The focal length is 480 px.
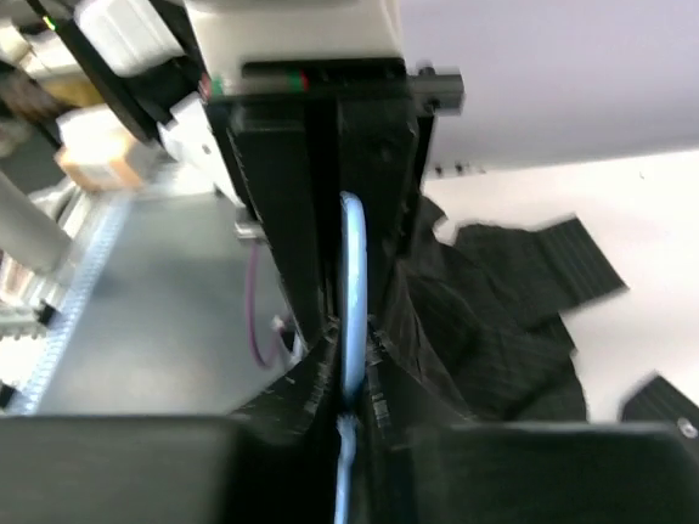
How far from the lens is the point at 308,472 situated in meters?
0.046

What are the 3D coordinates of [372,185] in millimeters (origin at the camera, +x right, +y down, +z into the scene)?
(7, -23, 141)

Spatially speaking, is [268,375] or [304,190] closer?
[304,190]

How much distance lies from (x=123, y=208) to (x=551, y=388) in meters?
0.711

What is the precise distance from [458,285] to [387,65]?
1.391 feet

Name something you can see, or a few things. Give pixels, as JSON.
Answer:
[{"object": "hanger bar", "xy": [354, 331]}]

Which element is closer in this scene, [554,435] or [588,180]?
[554,435]

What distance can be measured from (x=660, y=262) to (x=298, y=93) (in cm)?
52.5

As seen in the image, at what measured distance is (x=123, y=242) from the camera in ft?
2.486

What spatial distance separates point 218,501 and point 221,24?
11.8 centimetres

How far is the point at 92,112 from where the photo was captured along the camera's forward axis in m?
0.823

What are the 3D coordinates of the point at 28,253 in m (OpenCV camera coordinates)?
(-0.491, -0.013, 0.735)

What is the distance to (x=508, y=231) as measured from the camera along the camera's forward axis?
0.577 m

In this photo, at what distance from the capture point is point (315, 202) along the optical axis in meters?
0.146

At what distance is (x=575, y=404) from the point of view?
1.456 ft

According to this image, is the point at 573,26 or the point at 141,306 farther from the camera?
the point at 141,306

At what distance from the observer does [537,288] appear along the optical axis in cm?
50.9

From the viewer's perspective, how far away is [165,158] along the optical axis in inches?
34.11
